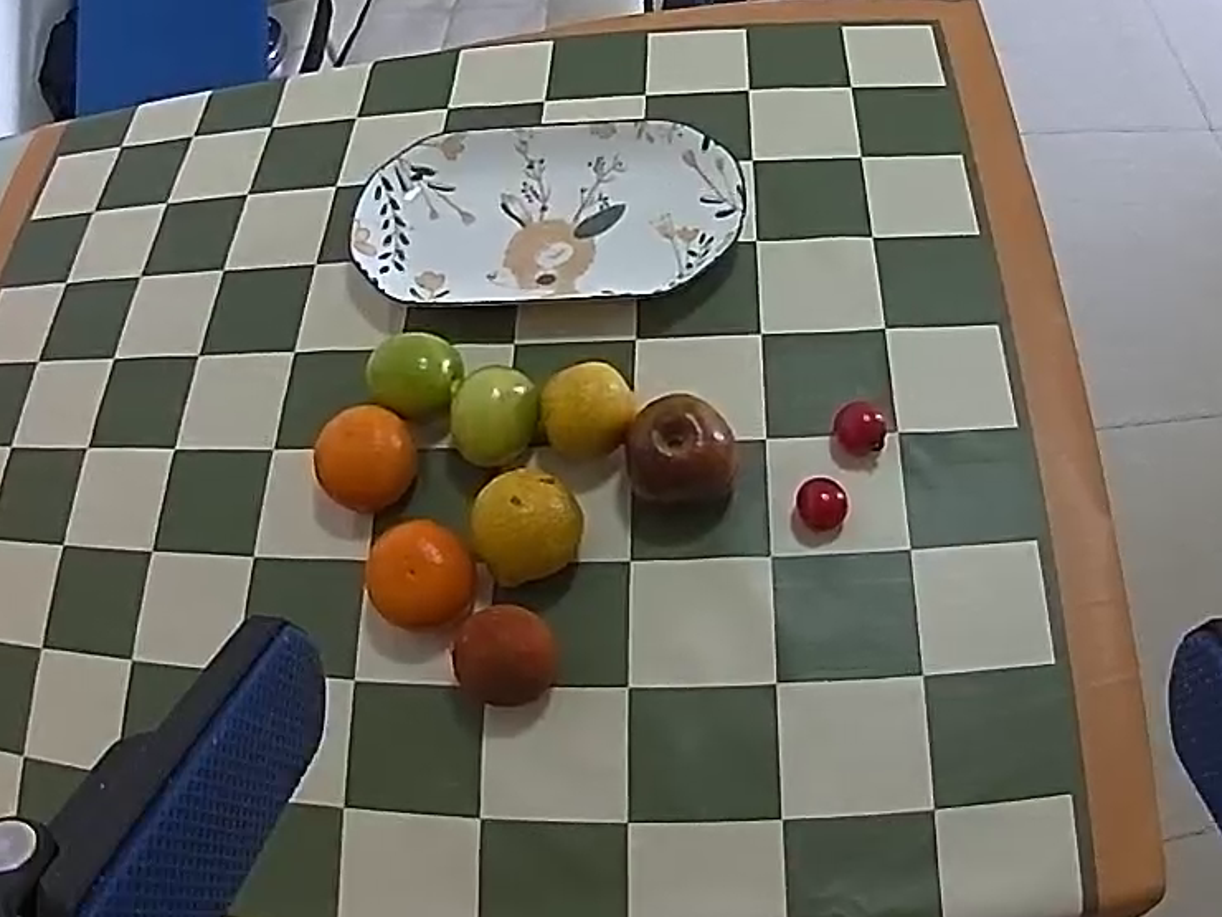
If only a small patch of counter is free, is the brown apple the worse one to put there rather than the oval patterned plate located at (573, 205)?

no

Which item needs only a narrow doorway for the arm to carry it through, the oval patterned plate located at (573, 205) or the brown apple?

the brown apple

